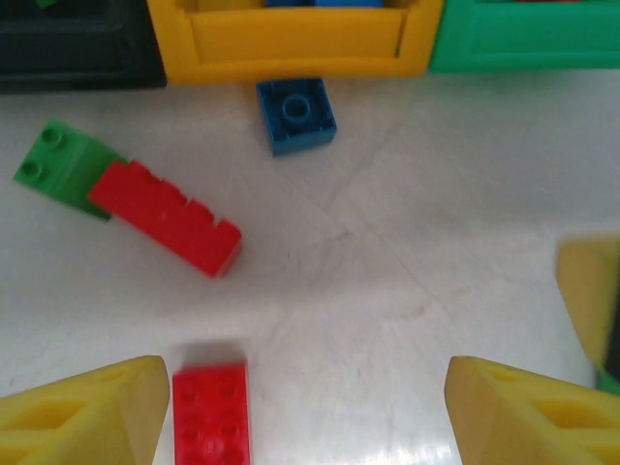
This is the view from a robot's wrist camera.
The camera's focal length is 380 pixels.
> Tell me if the green brick at (x=65, y=162) is on the right or left side of the gripper as shown in the photo.
(A) left (B) right
A
> If the green brick at (x=65, y=162) were picked up and set down at the blue lego at (x=300, y=121), which way would it have moved across the image: left or right?
(A) left (B) right
B
> If we drive the gripper forward 7 centimeters, do the fingertips go past the point where they'd be even with the blue lego at (x=300, y=121)?
(A) Yes (B) No
B
